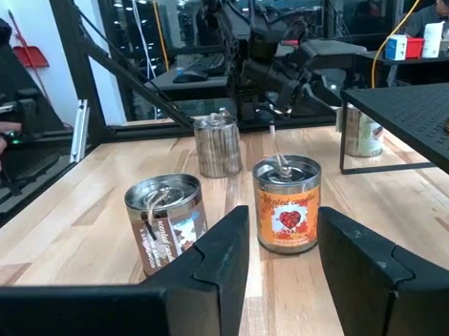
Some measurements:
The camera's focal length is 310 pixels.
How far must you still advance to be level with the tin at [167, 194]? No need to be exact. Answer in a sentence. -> Along the gripper's pointing direction, the tin at [167, 194] lies ahead of the fingertips by 193 mm.
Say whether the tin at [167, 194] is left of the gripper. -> Yes
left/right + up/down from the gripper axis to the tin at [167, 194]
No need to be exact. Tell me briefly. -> You'd move 101 mm left and 84 mm down.
